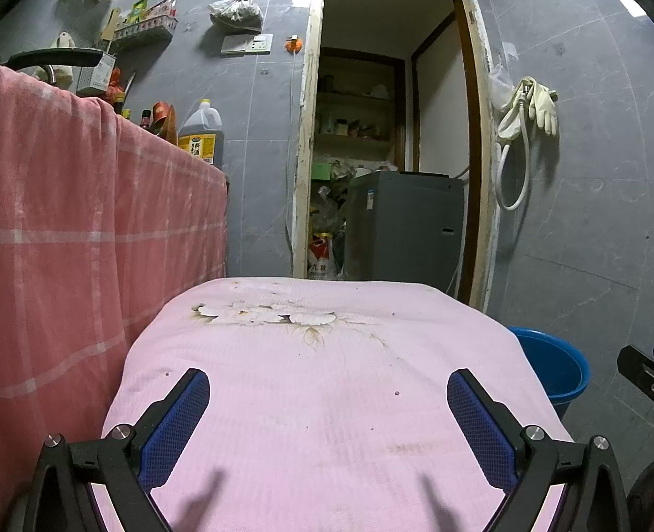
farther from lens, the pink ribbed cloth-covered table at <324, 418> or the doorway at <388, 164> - the doorway
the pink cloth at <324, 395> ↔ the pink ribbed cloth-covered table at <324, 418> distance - 2cm
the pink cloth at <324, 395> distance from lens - 18cm
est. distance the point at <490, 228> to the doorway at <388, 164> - 134cm
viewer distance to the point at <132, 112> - 71cm
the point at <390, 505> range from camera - 10cm
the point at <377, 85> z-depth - 200cm
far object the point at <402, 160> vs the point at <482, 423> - the point at <402, 160>
